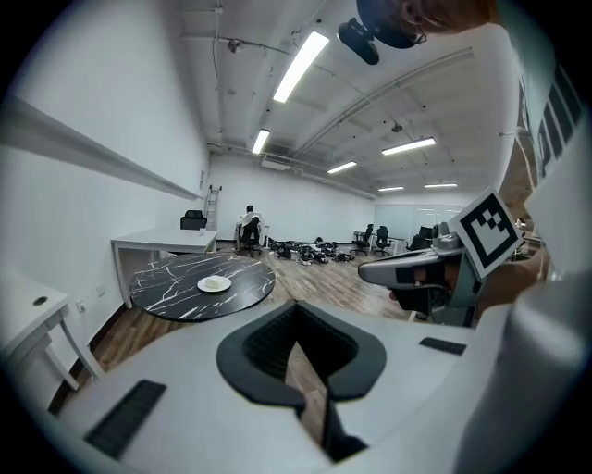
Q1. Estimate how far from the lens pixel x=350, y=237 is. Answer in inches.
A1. 253.7 in, roughly.

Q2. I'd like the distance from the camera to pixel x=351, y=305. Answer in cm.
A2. Around 167.7 cm.

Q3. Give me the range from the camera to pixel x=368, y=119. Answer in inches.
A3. It's 99.7 in away.

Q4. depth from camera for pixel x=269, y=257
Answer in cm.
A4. The depth is 346.0 cm.

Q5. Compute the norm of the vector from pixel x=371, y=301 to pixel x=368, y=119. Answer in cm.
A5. Best guess: 383.8 cm.

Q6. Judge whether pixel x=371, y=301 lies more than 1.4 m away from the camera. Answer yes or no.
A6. Yes.

